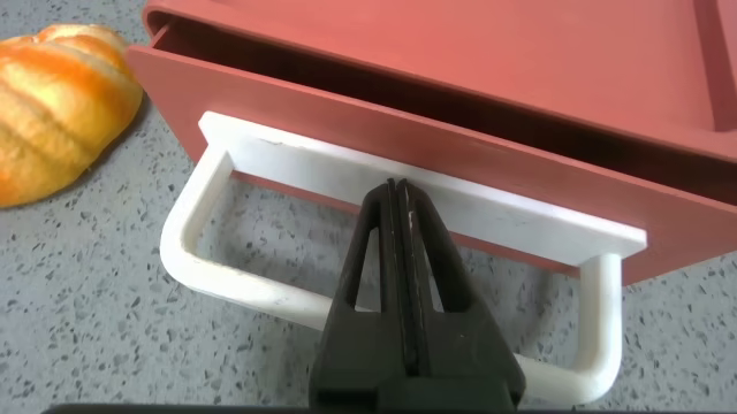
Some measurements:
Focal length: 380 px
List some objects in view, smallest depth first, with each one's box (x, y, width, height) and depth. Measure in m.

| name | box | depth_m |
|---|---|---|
| red drawer box | [128, 0, 609, 284] | 0.104 |
| bread roll | [0, 24, 143, 183] | 0.152 |

